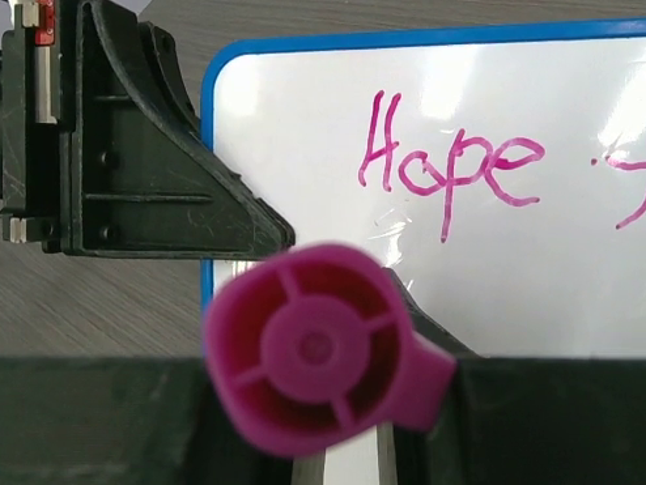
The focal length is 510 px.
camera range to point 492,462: 32 mm
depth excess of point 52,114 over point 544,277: 30 mm
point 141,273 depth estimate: 389 mm
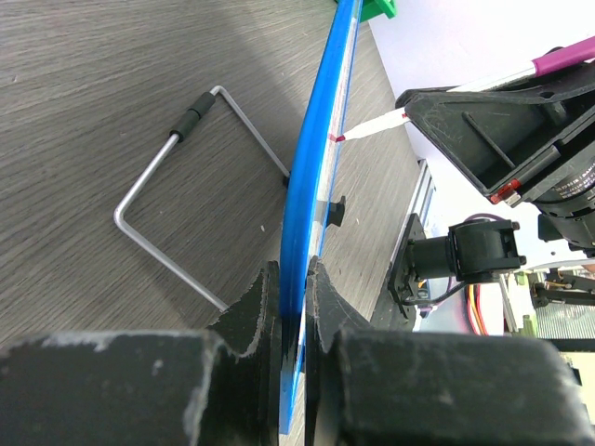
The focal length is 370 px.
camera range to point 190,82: 260 mm
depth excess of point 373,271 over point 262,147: 153 mm
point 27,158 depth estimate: 166 mm
